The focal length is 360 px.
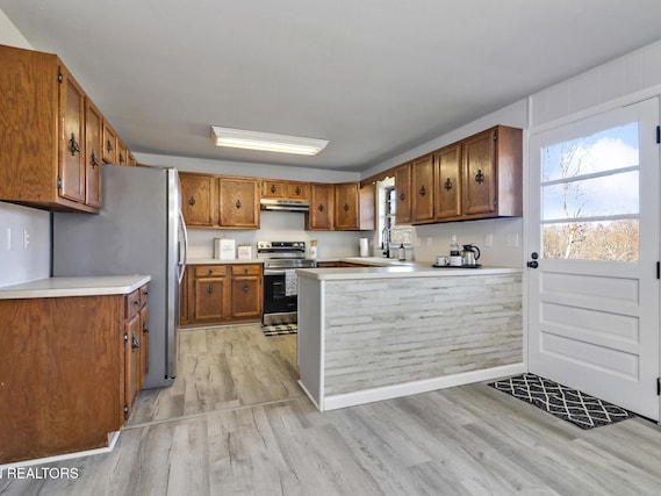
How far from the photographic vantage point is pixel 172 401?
263cm

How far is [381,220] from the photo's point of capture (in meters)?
5.75

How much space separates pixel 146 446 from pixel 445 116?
361 centimetres

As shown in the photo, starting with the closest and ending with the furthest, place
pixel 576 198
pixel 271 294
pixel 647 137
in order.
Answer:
pixel 647 137 < pixel 576 198 < pixel 271 294

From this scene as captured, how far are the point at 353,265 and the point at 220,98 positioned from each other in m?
2.80

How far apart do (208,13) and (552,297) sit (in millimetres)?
3136

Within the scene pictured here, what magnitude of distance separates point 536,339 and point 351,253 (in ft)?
12.0

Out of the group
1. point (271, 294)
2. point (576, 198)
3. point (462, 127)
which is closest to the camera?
point (576, 198)

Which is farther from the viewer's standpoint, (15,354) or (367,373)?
(367,373)

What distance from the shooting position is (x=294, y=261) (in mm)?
5355

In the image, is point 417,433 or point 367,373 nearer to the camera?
point 417,433

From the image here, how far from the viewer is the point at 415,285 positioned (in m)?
2.71

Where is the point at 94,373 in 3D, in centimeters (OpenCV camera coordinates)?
(-127, 68, 197)

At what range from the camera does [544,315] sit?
2.93m

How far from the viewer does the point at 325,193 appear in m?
5.84

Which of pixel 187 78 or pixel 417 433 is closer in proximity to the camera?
pixel 417 433

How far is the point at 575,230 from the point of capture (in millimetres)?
2661

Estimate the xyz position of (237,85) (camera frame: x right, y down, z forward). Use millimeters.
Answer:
(-737, -1298, 2876)

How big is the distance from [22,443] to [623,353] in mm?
3608

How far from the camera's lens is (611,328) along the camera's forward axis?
243cm

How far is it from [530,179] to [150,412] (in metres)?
3.46

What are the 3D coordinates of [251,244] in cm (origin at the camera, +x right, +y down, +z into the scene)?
(-124, -6, 568)

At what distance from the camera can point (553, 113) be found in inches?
111
